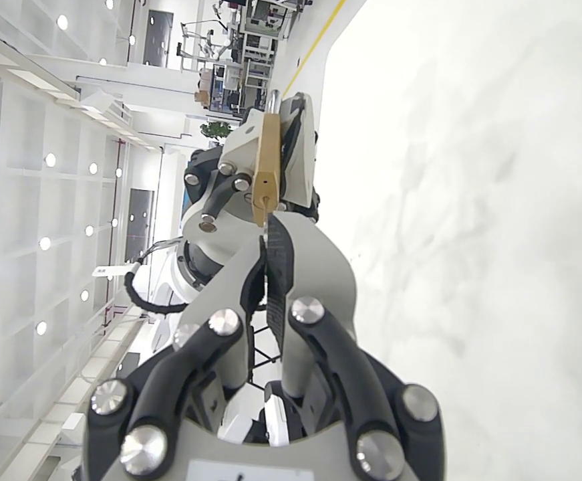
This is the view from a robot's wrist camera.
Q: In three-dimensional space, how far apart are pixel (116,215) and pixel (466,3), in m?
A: Roughly 6.78 m.
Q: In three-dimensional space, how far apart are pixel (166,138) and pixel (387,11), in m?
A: Roughly 6.50 m.
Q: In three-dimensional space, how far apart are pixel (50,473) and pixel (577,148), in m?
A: Roughly 6.36 m.
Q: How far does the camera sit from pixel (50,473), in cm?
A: It's 408 cm away.
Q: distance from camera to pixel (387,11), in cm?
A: 36 cm from the camera.
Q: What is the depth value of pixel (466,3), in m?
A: Somewhere near 0.25 m.
